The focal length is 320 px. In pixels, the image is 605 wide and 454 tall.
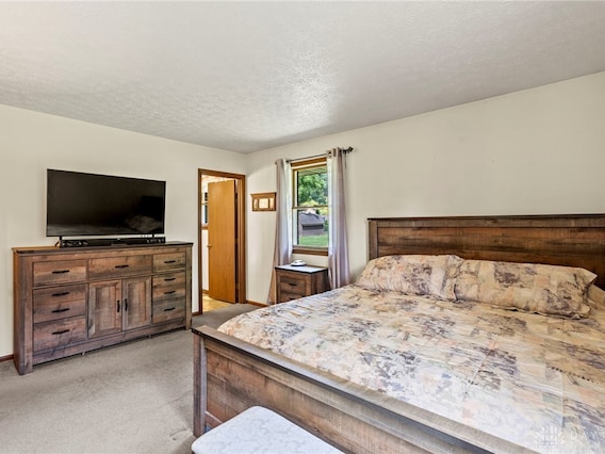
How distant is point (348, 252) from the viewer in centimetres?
397

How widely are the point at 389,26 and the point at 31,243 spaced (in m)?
3.90

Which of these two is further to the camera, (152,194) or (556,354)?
(152,194)

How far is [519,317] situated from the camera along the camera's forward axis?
2.07 meters

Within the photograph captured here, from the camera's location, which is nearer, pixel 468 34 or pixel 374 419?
pixel 374 419

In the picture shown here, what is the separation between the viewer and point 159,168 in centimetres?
436

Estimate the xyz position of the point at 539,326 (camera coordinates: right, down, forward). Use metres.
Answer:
(1.42, 0.60, 1.86)

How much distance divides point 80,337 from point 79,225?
45.0 inches

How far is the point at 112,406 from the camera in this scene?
2.37 meters

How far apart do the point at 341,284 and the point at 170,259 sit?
208 cm

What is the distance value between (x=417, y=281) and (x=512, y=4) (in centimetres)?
203

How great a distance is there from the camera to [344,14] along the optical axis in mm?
1763

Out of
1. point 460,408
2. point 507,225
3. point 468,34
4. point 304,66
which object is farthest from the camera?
point 507,225

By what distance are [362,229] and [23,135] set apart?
12.3ft

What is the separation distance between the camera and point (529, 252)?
2.67 meters

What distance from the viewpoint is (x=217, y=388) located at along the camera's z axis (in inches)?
75.2

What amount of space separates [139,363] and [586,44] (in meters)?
4.37

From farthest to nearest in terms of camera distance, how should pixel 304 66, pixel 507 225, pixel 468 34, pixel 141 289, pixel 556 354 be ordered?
1. pixel 141 289
2. pixel 507 225
3. pixel 304 66
4. pixel 468 34
5. pixel 556 354

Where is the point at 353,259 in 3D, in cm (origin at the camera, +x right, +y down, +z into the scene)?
(63, 40, 394)

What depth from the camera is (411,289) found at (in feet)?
9.20

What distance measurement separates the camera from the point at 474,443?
3.01ft

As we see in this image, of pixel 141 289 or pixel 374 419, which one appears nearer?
pixel 374 419

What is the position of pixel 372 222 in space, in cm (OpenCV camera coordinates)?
(82, -6, 372)
